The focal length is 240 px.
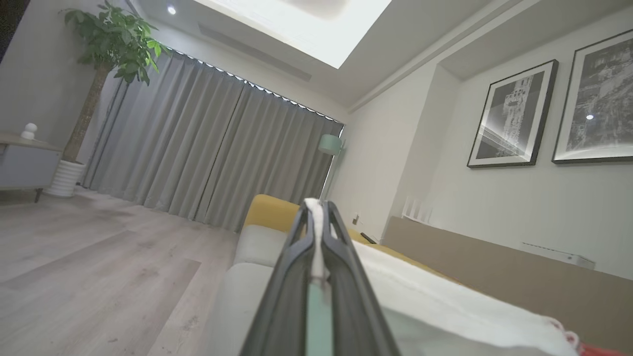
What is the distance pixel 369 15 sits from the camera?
1.969 m

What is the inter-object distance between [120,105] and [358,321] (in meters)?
3.992

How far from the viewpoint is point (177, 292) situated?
142.5 centimetres

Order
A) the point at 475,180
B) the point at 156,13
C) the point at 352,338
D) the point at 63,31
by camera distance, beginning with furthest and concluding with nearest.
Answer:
the point at 156,13 → the point at 63,31 → the point at 475,180 → the point at 352,338

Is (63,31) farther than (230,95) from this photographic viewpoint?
No

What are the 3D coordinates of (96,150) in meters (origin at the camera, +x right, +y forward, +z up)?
(-2.741, 2.900, 0.484)

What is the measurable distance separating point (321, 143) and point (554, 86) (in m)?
2.290

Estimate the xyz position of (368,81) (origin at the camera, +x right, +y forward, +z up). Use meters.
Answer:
(0.625, 2.879, 1.292)

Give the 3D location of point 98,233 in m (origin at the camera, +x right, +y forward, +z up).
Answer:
(-1.705, 1.821, -0.346)

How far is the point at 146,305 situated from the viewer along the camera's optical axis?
1207mm

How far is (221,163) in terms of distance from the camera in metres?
3.326

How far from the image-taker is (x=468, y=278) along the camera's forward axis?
1.071m

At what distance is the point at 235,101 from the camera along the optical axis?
335.5 centimetres

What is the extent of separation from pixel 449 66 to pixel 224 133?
2746 millimetres

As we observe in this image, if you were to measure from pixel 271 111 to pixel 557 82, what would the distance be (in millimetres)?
3035

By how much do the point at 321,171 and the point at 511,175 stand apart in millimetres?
2600

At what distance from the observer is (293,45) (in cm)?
268.0

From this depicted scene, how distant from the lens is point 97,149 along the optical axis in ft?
9.533

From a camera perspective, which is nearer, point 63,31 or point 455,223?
point 455,223

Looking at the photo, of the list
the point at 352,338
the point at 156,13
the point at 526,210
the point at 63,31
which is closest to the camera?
the point at 352,338

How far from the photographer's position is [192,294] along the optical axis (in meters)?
1.468

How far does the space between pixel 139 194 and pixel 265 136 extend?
5.869ft

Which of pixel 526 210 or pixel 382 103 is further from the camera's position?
pixel 382 103
